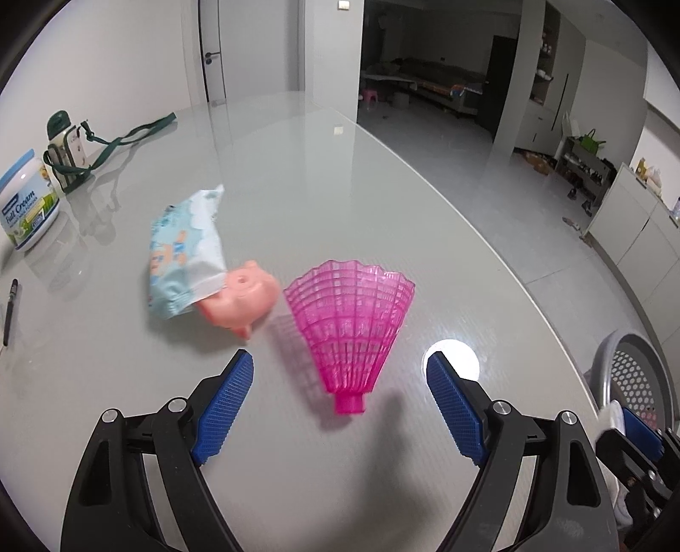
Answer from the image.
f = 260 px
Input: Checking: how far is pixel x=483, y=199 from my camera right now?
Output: Approximately 1664 mm.
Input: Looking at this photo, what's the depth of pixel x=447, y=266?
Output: Approximately 188 mm.
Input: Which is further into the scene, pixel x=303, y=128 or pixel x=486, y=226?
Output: Pixel x=486, y=226.
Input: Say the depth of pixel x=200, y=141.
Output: Approximately 364 mm.
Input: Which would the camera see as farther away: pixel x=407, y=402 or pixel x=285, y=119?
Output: Pixel x=285, y=119.
